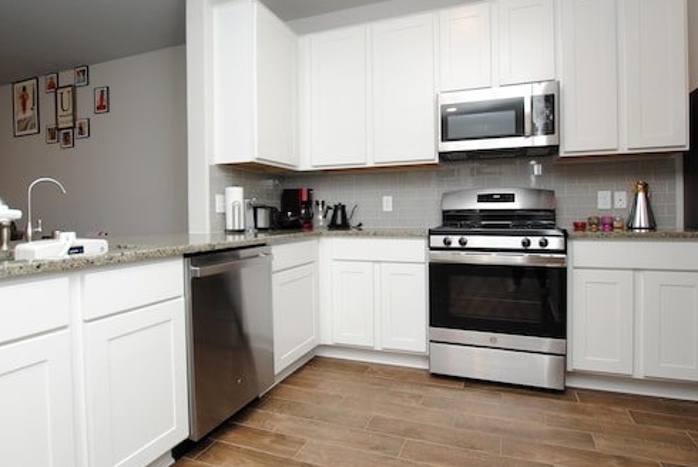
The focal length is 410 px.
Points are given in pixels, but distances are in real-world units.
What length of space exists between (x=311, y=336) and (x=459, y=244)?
1.16m

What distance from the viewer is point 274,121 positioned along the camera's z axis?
2785mm

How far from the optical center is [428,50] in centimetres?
284

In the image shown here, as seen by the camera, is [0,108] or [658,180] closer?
[658,180]

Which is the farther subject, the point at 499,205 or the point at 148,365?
the point at 499,205

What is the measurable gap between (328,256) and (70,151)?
12.0 ft

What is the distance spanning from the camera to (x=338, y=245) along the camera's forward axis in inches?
113

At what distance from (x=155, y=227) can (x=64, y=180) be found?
1449mm

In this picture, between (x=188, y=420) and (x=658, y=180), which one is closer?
(x=188, y=420)

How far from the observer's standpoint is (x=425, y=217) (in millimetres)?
3249

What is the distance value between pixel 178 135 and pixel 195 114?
1640mm

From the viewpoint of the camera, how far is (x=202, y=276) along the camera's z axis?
5.78 ft

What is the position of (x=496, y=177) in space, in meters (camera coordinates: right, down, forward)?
(1.09, -0.42, 3.02)

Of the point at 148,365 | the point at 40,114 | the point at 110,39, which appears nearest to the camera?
the point at 148,365

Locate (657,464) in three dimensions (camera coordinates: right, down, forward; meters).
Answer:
(1.24, 0.93, 1.70)

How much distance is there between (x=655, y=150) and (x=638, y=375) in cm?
130

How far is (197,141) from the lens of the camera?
262 centimetres

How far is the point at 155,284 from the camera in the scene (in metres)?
1.56

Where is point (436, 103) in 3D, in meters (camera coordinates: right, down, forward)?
(0.61, -0.91, 2.82)

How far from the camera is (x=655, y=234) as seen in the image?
7.25 feet

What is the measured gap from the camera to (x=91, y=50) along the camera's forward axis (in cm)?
407

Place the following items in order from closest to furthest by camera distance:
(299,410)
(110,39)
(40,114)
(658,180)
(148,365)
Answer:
(148,365) < (299,410) < (658,180) < (110,39) < (40,114)

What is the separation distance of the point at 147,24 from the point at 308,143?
6.25ft
